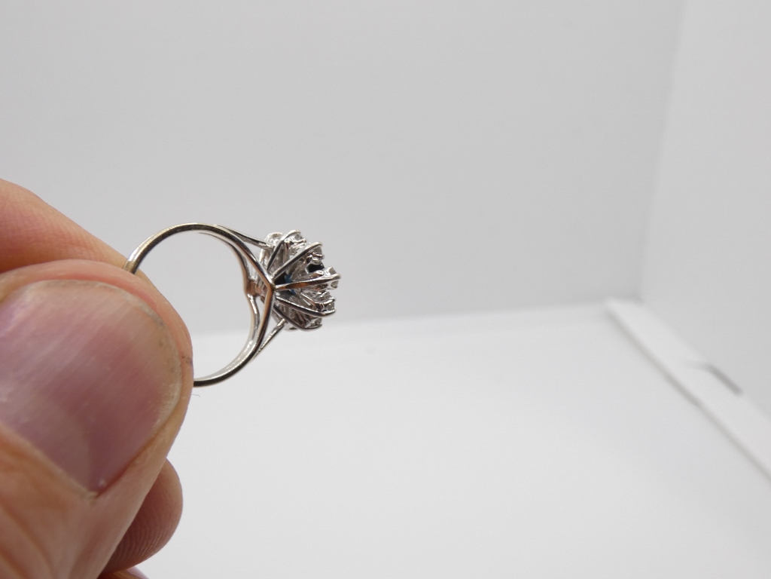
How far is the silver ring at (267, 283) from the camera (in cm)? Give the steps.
Endpoints: (194, 379), (334, 300)
Physical size ≈ 1.9 cm
Apparent size = √((334 - 194)² + (379 - 300)²) = 161 px
Focal length ≈ 620 px
Depth = focal length × physical size / apparent size = 620 × 1.9 / 161 = 7.3 cm
